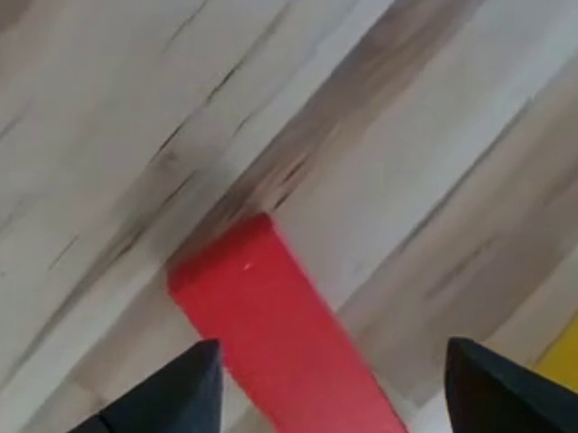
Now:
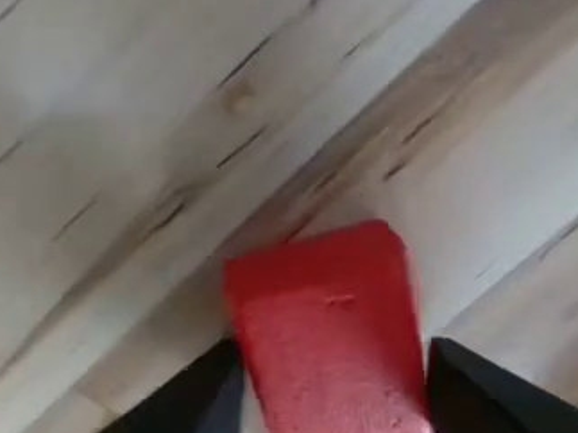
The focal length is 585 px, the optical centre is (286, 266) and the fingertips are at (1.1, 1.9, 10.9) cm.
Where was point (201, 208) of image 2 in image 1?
[150, 236]
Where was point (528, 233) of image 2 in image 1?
[385, 236]
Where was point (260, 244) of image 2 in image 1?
[193, 257]
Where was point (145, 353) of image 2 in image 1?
[122, 347]
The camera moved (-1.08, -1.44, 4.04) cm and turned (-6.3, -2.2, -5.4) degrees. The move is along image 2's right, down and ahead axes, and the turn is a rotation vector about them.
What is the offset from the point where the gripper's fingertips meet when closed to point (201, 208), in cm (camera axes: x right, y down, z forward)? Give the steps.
In image 1: (150, 236)
Lens distortion: small
With the camera's turn undone = (150, 236) rotated by (6.3, 2.2, 5.4) degrees = (178, 160)
Shift in y = 160 - 208 = -48 px
Pixels from centre = 160 - 266 = -106 px
Depth = (focal length * move down - pixels from centre * move ahead) / shift = (585 * (-1.44) - (-106) * 4.04) / (-48) = (-842.4 - (-428.24)) / (-48) = -414.16 / (-48) = 8.6 cm
Right of the camera = (x - centre x) * depth / focal length = (201 - 286) * 8.6 / 585 = -1.2 cm
Down from the camera = (y - centre y) * depth / focal length = (208 - 266) * 8.6 / 585 = -0.9 cm
From the fingertips = (right, down, depth) - fingertips = (-1.2, -0.9, 8.6) - (1.1, 1.9, 10.9) = (-2.3, -2.8, -2.3) cm
Between the fingers? no
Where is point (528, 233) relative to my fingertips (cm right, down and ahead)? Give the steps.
In image 1: (385, 236)
Lens distortion: small
With the camera's turn undone = (385, 236) rotated by (6.3, 2.2, 5.4) degrees = (415, 181)
Shift in x = 415 - 528 = -113 px
Pixels from centre = 415 - 286 = 129 px
Depth = (focal length * move right - pixels from centre * move ahead) / shift = (585 * (-1.08) - 129 * 4.04) / (-113) = (-631.8 - 521.16) / (-113) = -1152.96 / (-113) = 10.2 cm
Right of the camera = (x - centre x) * depth / focal length = (528 - 286) * 10.2 / 585 = 4.2 cm
Down from the camera = (y - centre y) * depth / focal length = (233 - 266) * 10.2 / 585 = -0.6 cm
From the fingertips = (right, down, depth) - fingertips = (4.2, -0.6, 10.2) - (1.1, 1.9, 10.9) = (3.1, -2.5, -0.7) cm
Between the fingers? no
